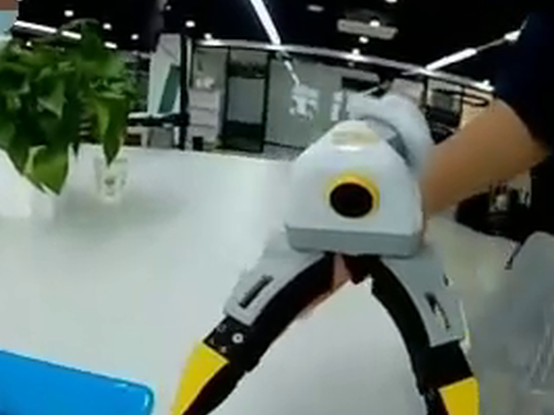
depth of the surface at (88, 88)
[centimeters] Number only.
61.7
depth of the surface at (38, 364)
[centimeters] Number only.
21.5
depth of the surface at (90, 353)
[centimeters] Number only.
31.9
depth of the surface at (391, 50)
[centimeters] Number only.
576.7
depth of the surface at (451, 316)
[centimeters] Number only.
21.5
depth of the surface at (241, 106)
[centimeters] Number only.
578.7
